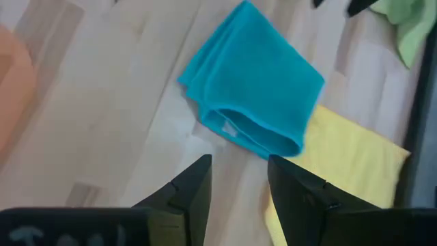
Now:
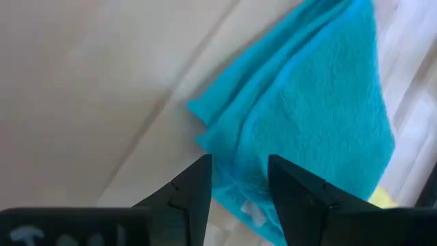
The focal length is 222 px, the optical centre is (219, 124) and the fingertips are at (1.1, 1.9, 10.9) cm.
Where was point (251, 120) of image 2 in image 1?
[208, 80]
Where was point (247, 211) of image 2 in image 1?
[227, 130]
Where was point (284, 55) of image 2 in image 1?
[221, 40]
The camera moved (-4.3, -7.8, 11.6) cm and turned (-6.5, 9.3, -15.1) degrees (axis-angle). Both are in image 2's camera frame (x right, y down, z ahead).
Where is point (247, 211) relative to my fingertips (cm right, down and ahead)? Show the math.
In image 1: (227, 130)
Lens distortion: small
Without the rotation = (227, 130) rotated by (6.5, -9.3, 15.1) degrees = (193, 102)
Disparity in y = 102 - 211 = -109 px
Pixels from centre = 102 - 124 = -22 px
Depth = (focal length * move down - pixels from centre * move ahead) / disparity = (222 * (-7.8) - (-22) * 11.6) / (-109) = (-1731.6 - (-255.2)) / (-109) = -1476.4 / (-109) = 13.5 cm
Right of the camera = (x - centre x) * depth / focal length = (247 - 219) * 13.5 / 222 = 1.7 cm
Down from the camera = (y - centre y) * depth / focal length = (211 - 124) * 13.5 / 222 = 5.3 cm
From the fingertips = (right, down, depth) - fingertips = (1.7, 5.3, 13.5) - (1.1, 1.9, 10.9) = (0.6, 3.4, 2.6) cm
Between the fingers? no
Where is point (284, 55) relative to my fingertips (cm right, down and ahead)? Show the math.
In image 1: (221, 40)
Lens distortion: small
Without the rotation = (221, 40) rotated by (6.5, -9.3, 15.1) degrees = (211, 8)
Disparity in x = 211 - 284 = -73 px
Pixels from centre = 211 - 219 = -8 px
Depth = (focal length * move right - pixels from centre * move ahead) / disparity = (222 * (-4.3) - (-8) * 11.6) / (-73) = (-954.6 - (-92.8)) / (-73) = -861.8 / (-73) = 11.8 cm
Right of the camera = (x - centre x) * depth / focal length = (284 - 219) * 11.8 / 222 = 3.5 cm
Down from the camera = (y - centre y) * depth / focal length = (55 - 124) * 11.8 / 222 = -3.7 cm
From the fingertips = (right, down, depth) - fingertips = (3.5, -3.7, 11.8) - (1.1, 1.9, 10.9) = (2.4, -5.6, 0.9) cm
Between the fingers? no
